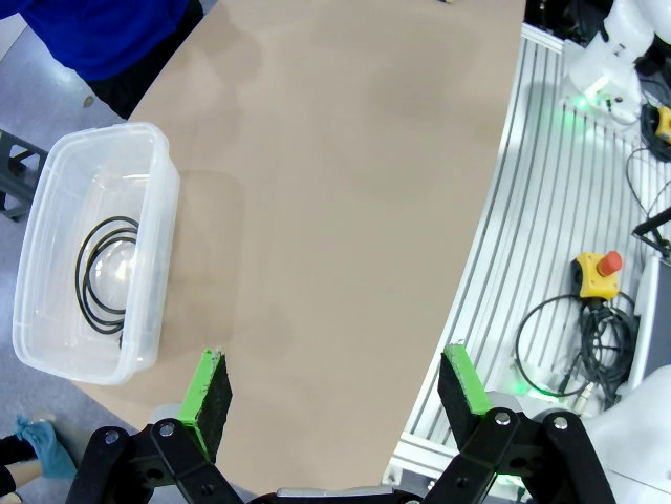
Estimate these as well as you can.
(1) Guess how far the yellow emergency-stop button at (598, 273) is from the lens.
A. 44.8 inches B. 11.0 inches C. 5.4 inches D. 22.2 inches
Solution: D.
(2) Depth of pixel (226, 258) from the viewer?
A. 20.0 inches B. 4.6 inches C. 9.6 inches
Solution: A.
(3) Let me know the depth of pixel (584, 376).
A. 14.9 inches B. 10.1 inches C. 22.2 inches D. 6.8 inches
Solution: C.
(4) Can you tell how far pixel (66, 43) is from the camera?
A. 12.7 inches B. 20.4 inches
Solution: B.
(5) Work out how far pixel (546, 274) is from the camera's viewpoint.
A. 8.3 inches B. 17.3 inches C. 12.0 inches D. 24.8 inches
Solution: D.
(6) How far away does pixel (235, 35) sit from the point where this was shot?
A. 23.8 inches B. 15.4 inches C. 9.9 inches D. 36.8 inches
Solution: A.
(7) How far is pixel (583, 138) from me, looking through this camera?
A. 27.3 inches B. 15.5 inches
Solution: A.
(8) Next, the distance between the yellow emergency-stop button at (598, 273) and pixel (614, 107).
A. 17.1 inches B. 7.8 inches
Solution: A.
